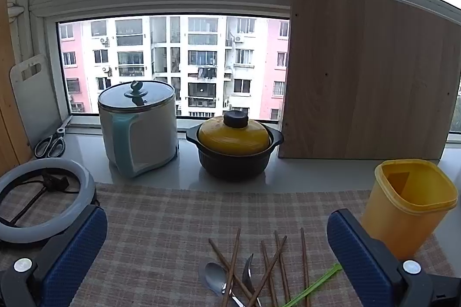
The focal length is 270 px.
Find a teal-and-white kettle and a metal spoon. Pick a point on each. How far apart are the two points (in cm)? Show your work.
Teal-and-white kettle: pixel (139, 128), depth ~ 49.1 cm
Metal spoon: pixel (215, 277), depth ~ 33.9 cm
Gap across the image ~ 25.7 cm
Depth gap = 49.1 - 33.9 = 15.2 cm
Distance = sqrt(gap across the image**2 + depth gap**2) = sqrt(25.7**2 + 15.2**2) = 29.9 cm
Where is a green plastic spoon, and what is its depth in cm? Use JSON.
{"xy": [293, 299], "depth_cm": 29.3}
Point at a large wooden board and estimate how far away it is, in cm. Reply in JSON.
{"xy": [369, 72], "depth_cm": 53.3}
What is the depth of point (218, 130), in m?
0.525
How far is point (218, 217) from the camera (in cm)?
44.7
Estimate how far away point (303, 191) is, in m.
0.516
